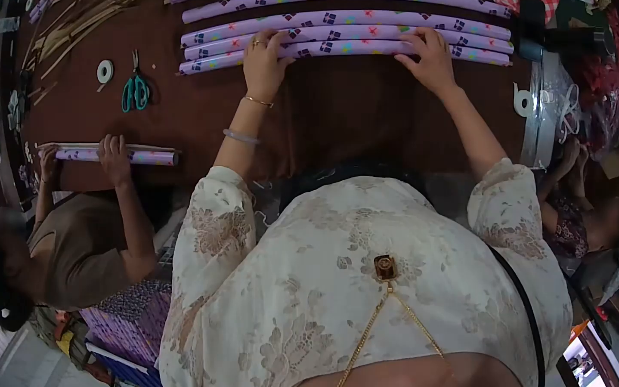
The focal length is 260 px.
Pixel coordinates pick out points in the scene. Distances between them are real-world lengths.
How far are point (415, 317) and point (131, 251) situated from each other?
69.7 centimetres

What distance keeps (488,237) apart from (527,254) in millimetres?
81

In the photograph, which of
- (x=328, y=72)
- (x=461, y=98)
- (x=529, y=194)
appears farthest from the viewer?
(x=328, y=72)

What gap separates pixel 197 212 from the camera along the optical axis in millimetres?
347

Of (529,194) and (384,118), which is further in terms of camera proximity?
(384,118)

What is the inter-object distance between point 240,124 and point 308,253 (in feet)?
0.86

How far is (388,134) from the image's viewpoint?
51.1cm

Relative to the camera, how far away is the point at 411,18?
39.4 centimetres

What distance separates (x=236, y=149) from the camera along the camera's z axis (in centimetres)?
39.2

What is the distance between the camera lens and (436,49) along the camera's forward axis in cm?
37.3

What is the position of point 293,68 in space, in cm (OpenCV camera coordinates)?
(-3.4, -23.9, 46.5)

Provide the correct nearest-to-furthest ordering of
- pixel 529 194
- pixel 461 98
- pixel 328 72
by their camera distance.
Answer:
1. pixel 529 194
2. pixel 461 98
3. pixel 328 72

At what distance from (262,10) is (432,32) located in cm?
31.9

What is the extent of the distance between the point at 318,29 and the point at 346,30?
0.05 metres

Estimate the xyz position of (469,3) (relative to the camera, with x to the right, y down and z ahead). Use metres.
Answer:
(0.322, -0.387, 0.358)

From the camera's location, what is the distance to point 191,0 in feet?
1.34

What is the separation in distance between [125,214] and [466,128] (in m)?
0.80

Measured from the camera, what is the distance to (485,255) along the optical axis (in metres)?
0.19

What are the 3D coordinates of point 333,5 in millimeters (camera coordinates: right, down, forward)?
(39, -349, 399)

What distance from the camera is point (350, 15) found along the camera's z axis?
40.5 cm

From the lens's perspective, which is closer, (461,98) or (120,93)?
(461,98)

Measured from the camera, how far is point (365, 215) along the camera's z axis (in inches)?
10.44
